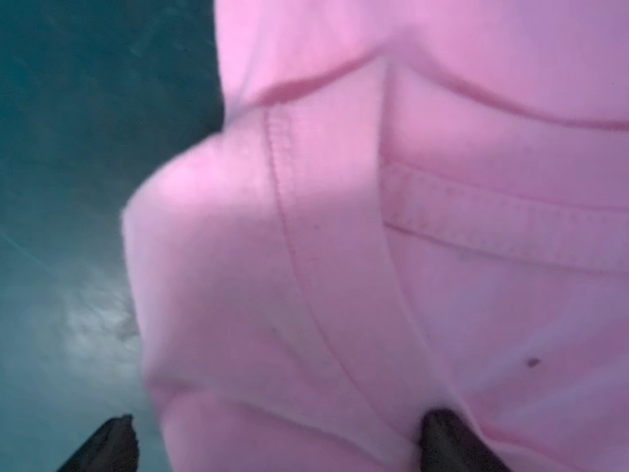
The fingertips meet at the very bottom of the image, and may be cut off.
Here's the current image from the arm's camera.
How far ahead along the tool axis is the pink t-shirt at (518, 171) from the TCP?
1.7cm
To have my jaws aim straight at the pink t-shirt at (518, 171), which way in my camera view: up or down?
up
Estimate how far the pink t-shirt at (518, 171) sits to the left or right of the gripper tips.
5.4cm right
